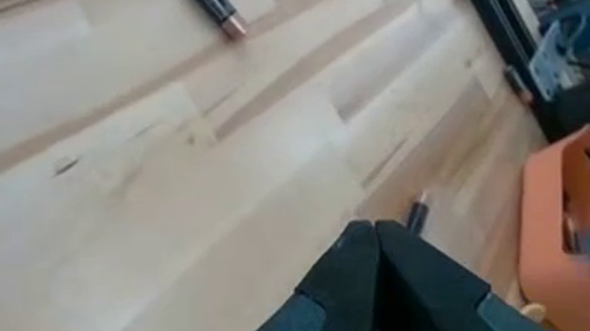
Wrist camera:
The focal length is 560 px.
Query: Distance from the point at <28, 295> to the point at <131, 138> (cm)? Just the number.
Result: 9.3
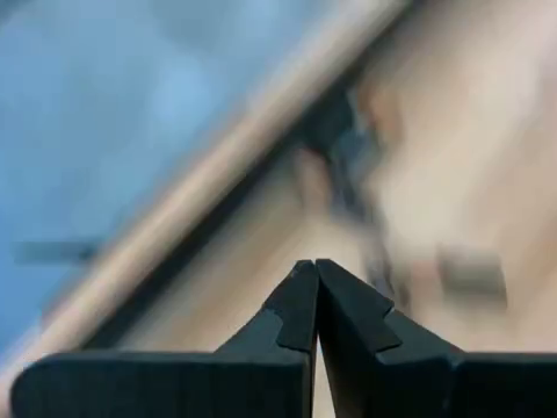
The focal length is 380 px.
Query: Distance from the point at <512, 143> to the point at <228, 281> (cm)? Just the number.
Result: 17.4
